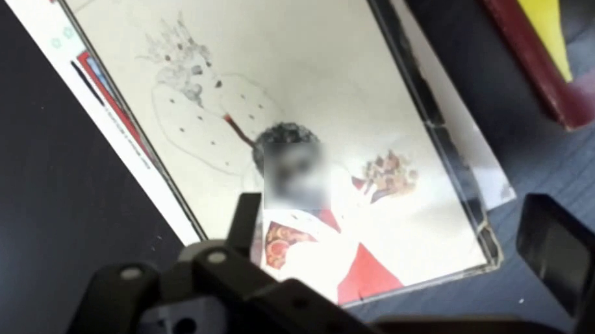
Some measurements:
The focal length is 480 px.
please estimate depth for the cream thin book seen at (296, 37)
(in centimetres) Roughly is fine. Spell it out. Eighteen centimetres
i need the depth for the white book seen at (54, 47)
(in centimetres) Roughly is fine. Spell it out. Twenty-one centimetres
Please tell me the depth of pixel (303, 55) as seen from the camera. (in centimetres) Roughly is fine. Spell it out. Eighteen centimetres
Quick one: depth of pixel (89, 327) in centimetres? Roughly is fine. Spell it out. Nine centimetres
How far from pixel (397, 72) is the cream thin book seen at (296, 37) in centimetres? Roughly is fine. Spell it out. Four centimetres
